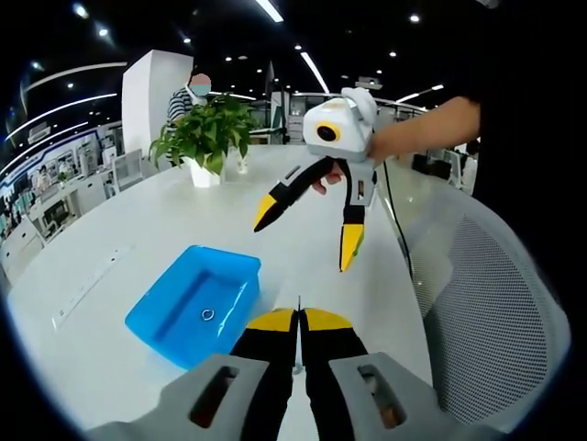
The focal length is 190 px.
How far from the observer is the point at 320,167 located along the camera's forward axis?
0.234 m

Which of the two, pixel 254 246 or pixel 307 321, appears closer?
pixel 307 321

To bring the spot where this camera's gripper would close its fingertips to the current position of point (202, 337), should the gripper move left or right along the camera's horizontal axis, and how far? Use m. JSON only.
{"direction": "left", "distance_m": 0.119}

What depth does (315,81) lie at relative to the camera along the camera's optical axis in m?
4.534

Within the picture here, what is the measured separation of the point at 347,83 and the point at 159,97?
15.996 ft

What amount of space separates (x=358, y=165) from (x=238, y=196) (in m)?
0.445

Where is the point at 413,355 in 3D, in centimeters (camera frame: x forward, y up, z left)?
(16.0, -16.2, -14.0)

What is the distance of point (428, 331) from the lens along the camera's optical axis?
0.200 meters

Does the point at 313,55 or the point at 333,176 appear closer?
the point at 333,176

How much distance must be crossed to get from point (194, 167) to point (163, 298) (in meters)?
0.556

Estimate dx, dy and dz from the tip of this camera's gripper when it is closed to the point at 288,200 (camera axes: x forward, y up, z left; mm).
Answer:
(119, 83, 14)

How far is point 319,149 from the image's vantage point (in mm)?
224

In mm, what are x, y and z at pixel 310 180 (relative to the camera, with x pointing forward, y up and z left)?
(237, 50, -17)

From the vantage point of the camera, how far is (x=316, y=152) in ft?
0.771

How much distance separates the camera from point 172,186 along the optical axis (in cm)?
70.2

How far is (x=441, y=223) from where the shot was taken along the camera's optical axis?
287 millimetres

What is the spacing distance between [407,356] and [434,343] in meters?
0.060

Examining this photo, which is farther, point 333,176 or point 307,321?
point 333,176

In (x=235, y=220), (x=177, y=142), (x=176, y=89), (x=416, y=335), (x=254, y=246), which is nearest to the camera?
(x=416, y=335)

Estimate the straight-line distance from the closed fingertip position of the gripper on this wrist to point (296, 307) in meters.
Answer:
0.137

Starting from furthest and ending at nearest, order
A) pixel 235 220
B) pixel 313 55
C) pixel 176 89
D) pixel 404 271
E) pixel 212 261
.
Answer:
pixel 313 55 > pixel 176 89 > pixel 235 220 > pixel 404 271 > pixel 212 261

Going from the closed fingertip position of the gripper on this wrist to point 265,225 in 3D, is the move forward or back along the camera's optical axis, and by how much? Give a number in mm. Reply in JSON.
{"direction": "forward", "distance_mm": 127}

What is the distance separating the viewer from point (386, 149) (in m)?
0.241

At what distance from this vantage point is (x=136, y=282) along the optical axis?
24.3cm

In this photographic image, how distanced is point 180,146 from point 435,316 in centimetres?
76.2

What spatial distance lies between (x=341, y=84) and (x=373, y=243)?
6031 mm

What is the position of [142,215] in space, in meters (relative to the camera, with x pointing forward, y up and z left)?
(0.466, 0.017, 0.484)
